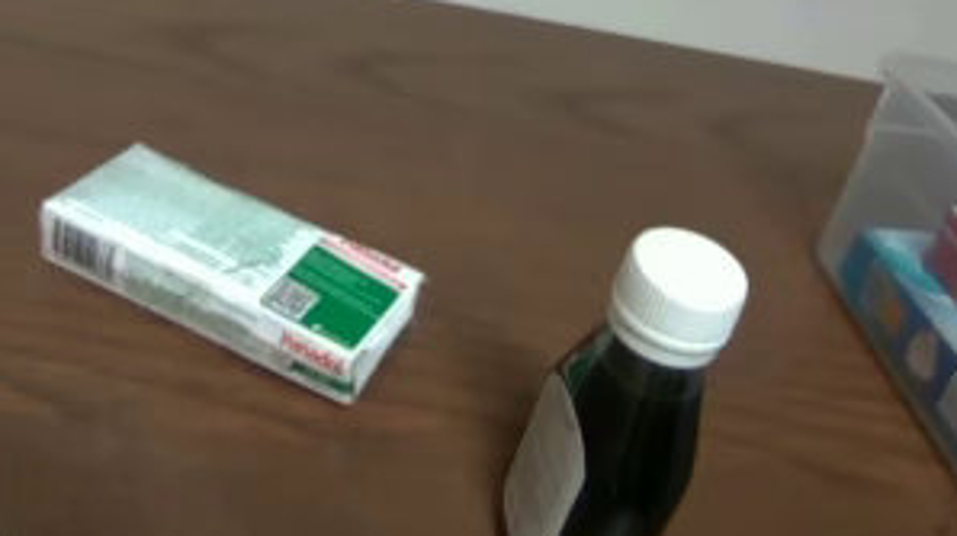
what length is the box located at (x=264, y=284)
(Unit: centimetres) It measures roughly 12.1 centimetres.
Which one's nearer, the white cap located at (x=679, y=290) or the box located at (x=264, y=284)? The white cap, I think.
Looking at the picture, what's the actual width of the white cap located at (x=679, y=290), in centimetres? I'd estimate 3.0 centimetres.
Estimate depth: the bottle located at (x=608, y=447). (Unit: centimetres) Roughly 25.9 centimetres.
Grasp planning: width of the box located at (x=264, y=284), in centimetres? Roughly 4.9 centimetres.
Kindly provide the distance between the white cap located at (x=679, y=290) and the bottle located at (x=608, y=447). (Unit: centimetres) I'd say 4.7 centimetres.
